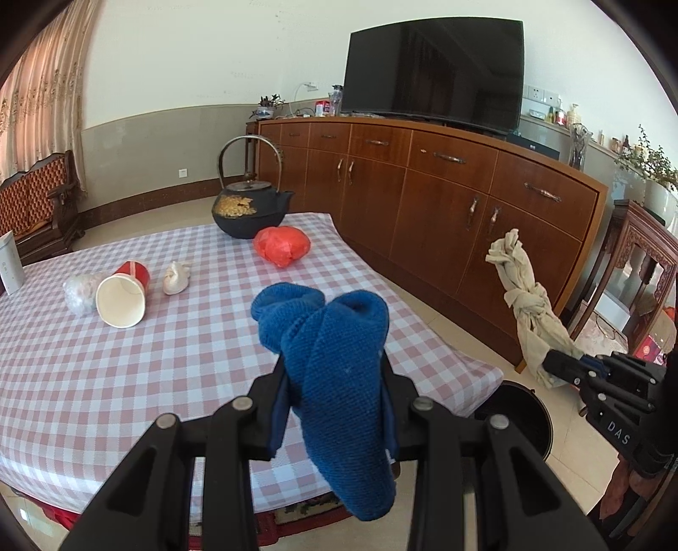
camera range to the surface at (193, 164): 81.3 inches
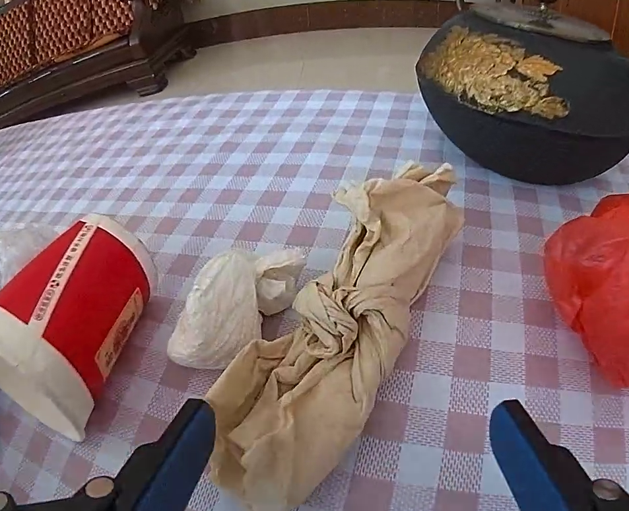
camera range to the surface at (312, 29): 84.6 inches
